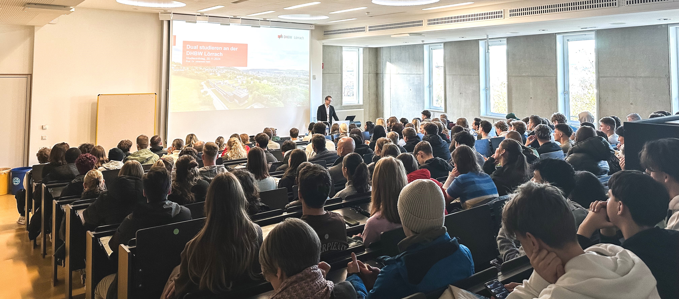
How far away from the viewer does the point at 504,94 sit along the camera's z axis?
448 inches

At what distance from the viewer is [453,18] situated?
919 cm

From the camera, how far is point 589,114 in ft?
24.3

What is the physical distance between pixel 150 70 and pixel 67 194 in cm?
601

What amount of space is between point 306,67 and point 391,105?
144 inches

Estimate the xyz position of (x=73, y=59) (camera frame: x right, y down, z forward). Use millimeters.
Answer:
(-5092, -1725, 8672)

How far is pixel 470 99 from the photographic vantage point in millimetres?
12117

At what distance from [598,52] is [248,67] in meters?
7.70

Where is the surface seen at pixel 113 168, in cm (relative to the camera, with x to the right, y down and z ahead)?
(-247, 20, 494)

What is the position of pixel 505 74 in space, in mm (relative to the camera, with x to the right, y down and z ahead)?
(4142, -1876, 11312)

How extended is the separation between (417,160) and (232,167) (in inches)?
89.5

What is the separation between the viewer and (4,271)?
4.42 m

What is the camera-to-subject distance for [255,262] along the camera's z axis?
7.70 feet

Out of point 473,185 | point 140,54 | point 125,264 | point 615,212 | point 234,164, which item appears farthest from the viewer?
point 140,54

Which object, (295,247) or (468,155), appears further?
(468,155)

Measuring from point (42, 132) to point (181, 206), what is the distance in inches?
279

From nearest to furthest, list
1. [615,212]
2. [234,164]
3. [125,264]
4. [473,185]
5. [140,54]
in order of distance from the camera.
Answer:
[615,212], [125,264], [473,185], [234,164], [140,54]

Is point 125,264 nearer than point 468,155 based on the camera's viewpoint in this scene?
Yes

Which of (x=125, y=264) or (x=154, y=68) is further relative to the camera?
(x=154, y=68)

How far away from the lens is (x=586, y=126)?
4848mm

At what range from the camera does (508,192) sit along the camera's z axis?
12.3ft

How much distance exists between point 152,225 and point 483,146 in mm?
4823

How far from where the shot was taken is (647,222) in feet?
6.18
